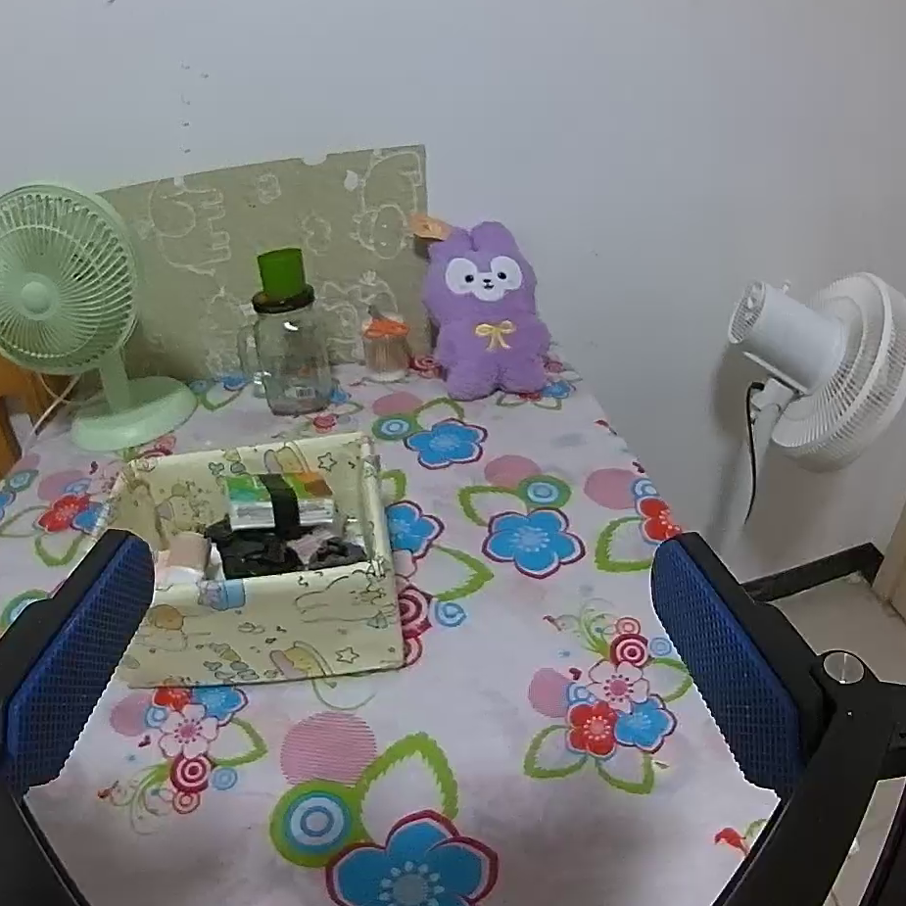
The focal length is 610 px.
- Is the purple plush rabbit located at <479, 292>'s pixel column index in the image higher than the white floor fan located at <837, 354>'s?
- No
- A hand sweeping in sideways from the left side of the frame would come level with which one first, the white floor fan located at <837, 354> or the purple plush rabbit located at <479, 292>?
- The purple plush rabbit
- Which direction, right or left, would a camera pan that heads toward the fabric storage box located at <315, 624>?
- Left
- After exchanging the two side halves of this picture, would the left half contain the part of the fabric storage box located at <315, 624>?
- No
